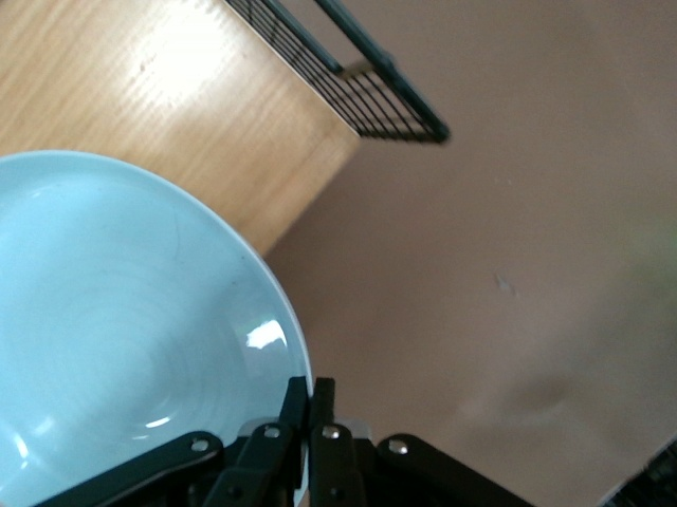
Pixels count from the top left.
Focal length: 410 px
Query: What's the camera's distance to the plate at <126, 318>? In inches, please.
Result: 7 inches
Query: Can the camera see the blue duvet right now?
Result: no
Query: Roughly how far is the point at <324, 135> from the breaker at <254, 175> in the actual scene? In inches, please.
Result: I'd need a view that shows the breaker, and this one doesn't.
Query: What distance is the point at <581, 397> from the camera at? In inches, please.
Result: 21 inches
